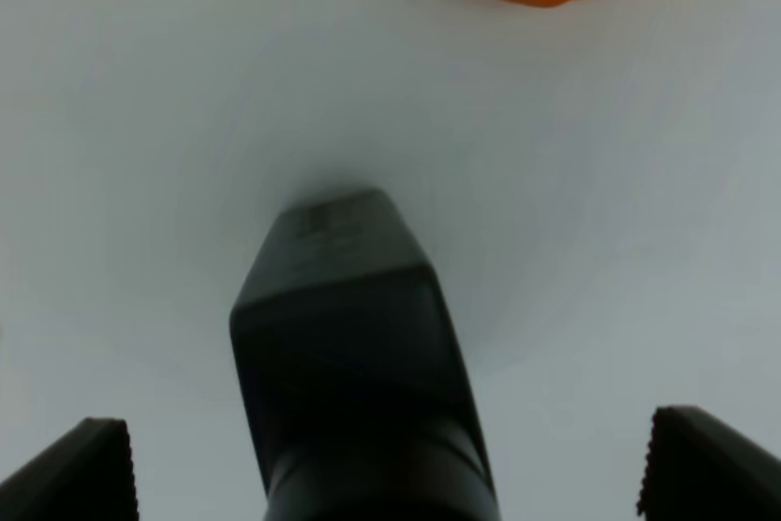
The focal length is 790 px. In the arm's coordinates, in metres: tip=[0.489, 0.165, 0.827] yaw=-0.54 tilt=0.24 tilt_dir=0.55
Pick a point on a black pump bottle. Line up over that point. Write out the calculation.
Black pump bottle: pixel (357, 368)
Where the gripper would land: (392, 436)
Error right in the picture ≈ -0.005 m
Error up in the picture ≈ 0.013 m
Picture right, in the arm's axes = (cos(yaw), sin(yaw)) = (cos(-0.54), sin(-0.54)) = (0.858, -0.514)
Picture up, in the arm's axes = (-sin(yaw), cos(yaw)) = (0.514, 0.858)
Move = error right · picture right + error up · picture up = -0.005 · (0.858, -0.514) + 0.013 · (0.514, 0.858) = (0.002, 0.014) m
Goal = tip + move = (0.489, 0.165) + (0.002, 0.014) = (0.491, 0.179) m
Distance to move = √(0.002² + 0.014²) = 0.014 m
Lined up before the move (within 0.02 m)? 0.014 < 0.02, so yes
